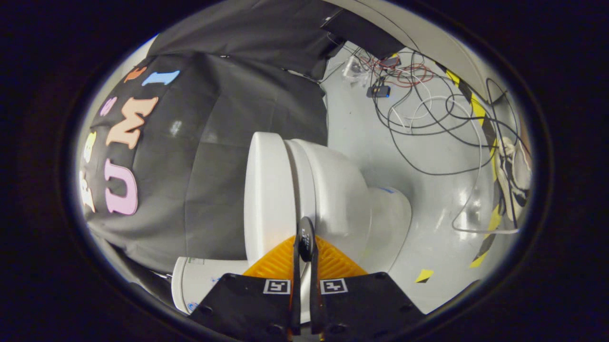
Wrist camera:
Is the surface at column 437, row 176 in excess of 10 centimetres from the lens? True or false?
True.
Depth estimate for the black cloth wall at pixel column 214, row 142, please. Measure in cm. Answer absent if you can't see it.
59.7
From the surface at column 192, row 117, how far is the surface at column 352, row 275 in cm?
84.6
